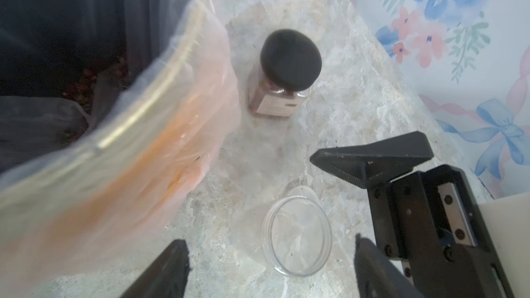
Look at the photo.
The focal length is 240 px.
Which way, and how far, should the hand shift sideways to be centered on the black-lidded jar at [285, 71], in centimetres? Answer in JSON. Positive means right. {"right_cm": 1.7}
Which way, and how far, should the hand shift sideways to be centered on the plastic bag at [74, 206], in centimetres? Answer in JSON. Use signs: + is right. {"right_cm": -7.4}
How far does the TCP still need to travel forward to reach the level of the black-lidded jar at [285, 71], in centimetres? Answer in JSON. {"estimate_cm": 23.1}
